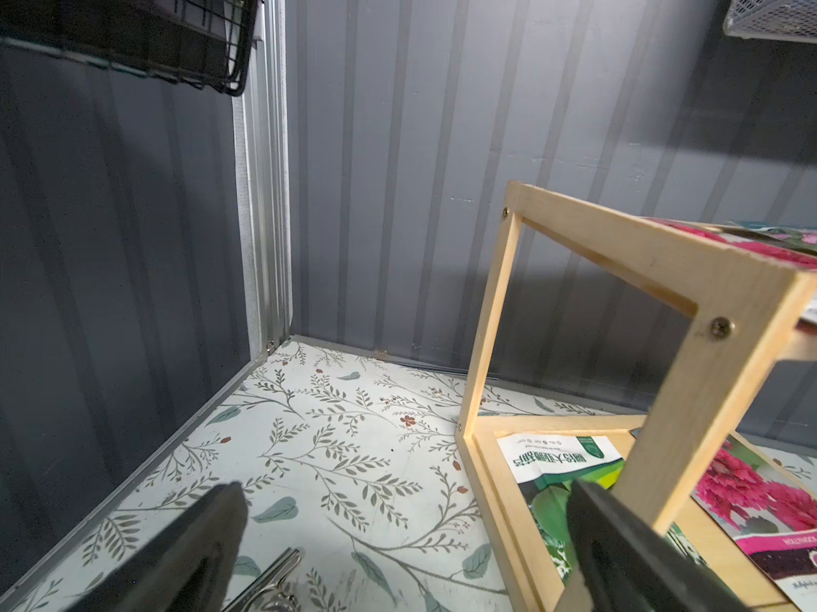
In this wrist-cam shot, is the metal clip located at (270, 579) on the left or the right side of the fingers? left
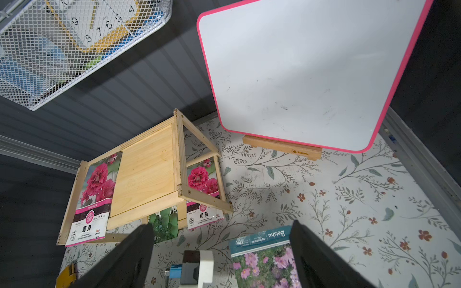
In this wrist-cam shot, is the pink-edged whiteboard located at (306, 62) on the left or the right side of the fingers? right
